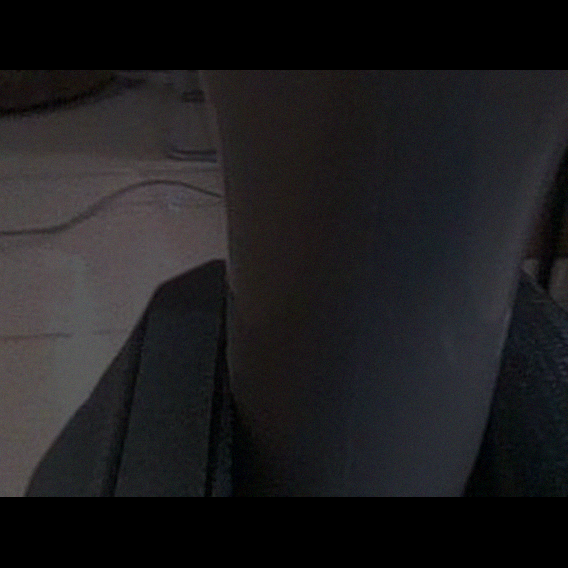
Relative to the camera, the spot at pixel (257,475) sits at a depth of 70 mm.
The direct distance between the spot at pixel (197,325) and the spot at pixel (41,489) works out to 17 mm.
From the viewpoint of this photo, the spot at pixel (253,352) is 66 mm away.
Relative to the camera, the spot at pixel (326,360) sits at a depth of 61 mm.
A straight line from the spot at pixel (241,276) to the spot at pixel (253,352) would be 6 mm long.
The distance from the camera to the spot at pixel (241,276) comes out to 64 mm.
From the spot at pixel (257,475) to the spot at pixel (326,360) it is 14 mm.
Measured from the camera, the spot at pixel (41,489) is 67 mm away.
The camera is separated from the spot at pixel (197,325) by 71 mm.
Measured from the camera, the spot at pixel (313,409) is 64 mm away.
